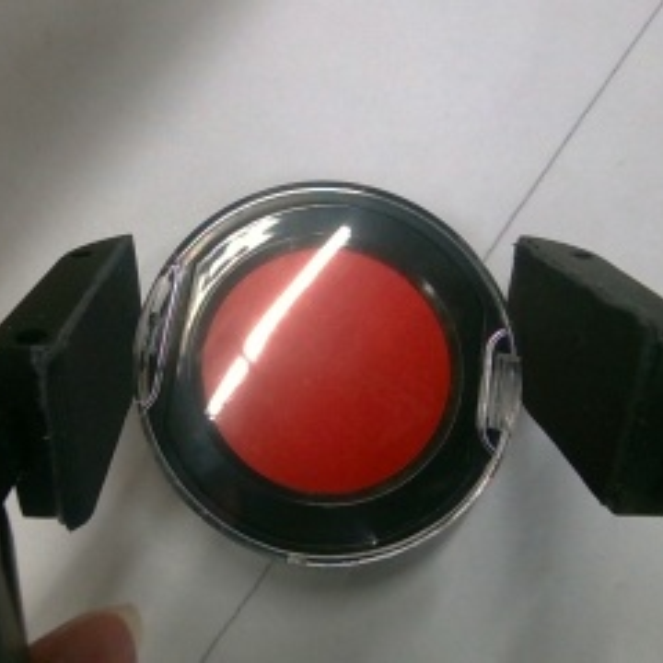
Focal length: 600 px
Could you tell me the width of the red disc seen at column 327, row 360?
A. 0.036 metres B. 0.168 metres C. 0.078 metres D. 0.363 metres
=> A.
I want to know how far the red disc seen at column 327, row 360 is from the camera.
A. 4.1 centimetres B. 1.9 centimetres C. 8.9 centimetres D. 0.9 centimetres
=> C.
